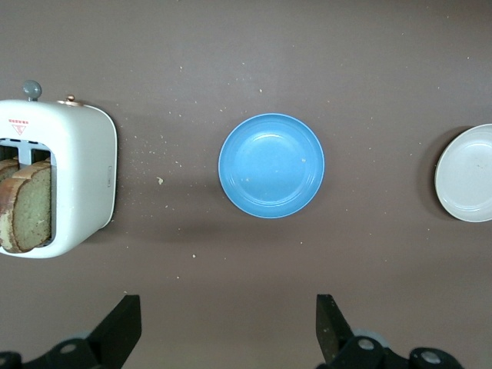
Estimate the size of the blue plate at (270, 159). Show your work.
Actual size: about 19.8 cm
Opposite edges: (218, 165), (324, 165)
Apparent size = 324 - 218 = 106 px
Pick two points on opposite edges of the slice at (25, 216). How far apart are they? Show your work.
Actual size: about 10.6 cm
Opposite edges: (25, 167), (25, 251)
Apparent size = 251 - 167 = 84 px
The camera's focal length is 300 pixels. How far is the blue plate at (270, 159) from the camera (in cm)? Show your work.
Depth = focal length * actual size / apparent size = 300 * 19.8 / 106 = 56.0 cm
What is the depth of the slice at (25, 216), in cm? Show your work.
Depth = focal length * actual size / apparent size = 300 * 10.6 / 84 = 37.9 cm
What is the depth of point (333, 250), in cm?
62.5
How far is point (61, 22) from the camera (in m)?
0.506
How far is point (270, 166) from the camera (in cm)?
57.4
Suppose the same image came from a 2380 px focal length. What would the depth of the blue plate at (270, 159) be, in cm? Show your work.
Depth = focal length * actual size / apparent size = 2380 * 19.8 / 106 = 444.6 cm
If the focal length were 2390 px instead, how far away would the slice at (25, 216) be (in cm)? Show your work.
Depth = focal length * actual size / apparent size = 2390 * 10.6 / 84 = 301.6 cm
